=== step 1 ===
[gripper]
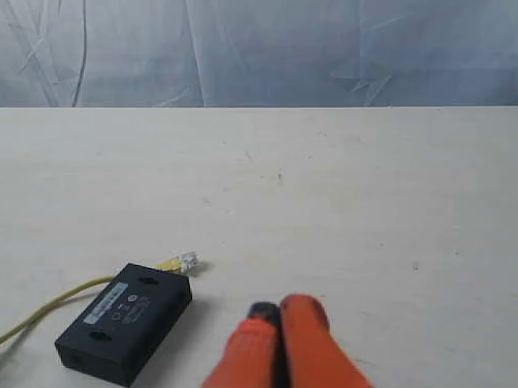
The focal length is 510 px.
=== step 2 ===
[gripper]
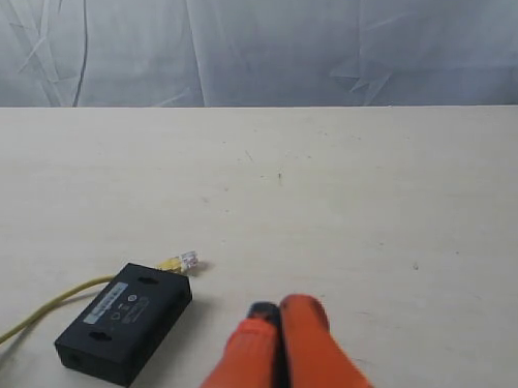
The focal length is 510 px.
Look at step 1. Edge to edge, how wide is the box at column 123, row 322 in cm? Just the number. 5.8
